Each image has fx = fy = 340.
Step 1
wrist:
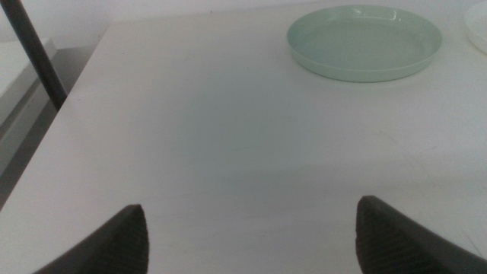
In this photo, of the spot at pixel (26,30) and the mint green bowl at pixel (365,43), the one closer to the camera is the spot at pixel (26,30).
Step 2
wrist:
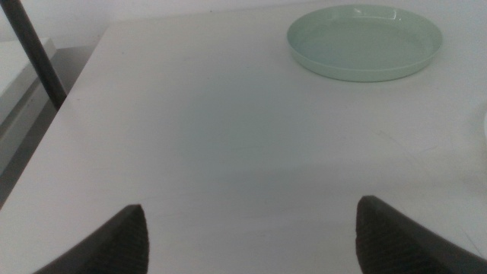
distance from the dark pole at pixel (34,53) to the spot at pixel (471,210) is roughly 0.440 meters
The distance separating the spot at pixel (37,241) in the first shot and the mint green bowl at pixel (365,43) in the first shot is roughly 0.416 meters.
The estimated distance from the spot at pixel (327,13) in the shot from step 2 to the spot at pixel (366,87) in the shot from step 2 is 0.182 meters.
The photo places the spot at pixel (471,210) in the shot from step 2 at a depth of 0.241 meters.
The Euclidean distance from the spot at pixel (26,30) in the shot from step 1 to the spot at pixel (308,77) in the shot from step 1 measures 0.310 meters.
